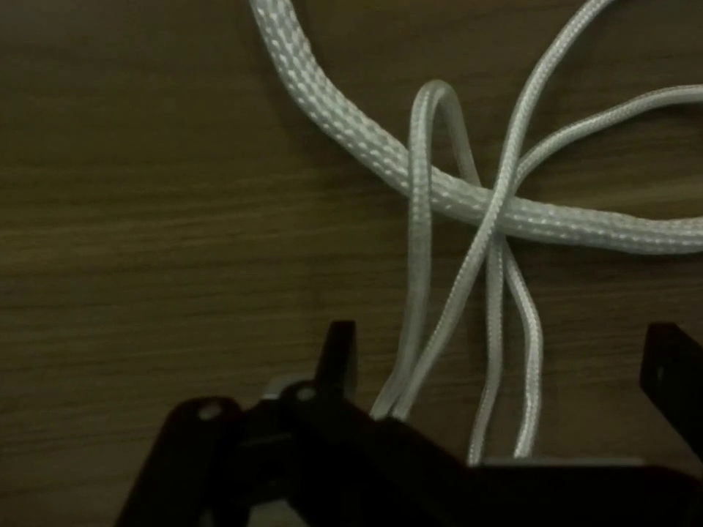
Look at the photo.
Checking: how far is point (625, 125) from my camera right now in mm? A rough figure will do. Tell me briefly.
Answer:
200 mm from the camera.
How far off is point (58, 311) from whoever took this picture in mm? A rough figure will do. Answer in a sentence.
Answer:
Its depth is about 204 mm.
Compute the norm of the vector from point (475, 152) to point (623, 327). [mm] A rough figure will do. Tell me briefly.
Answer:
Straight line: 98 mm.
Give me the range from the camera to point (623, 327). [mm] A rough figure will do. Tell me briefly.
Answer:
Maybe 217 mm.
What's the distance to point (475, 152) from the camera position in mm? A rough figure will do. Answer in a sentence.
Answer:
It's about 199 mm away.
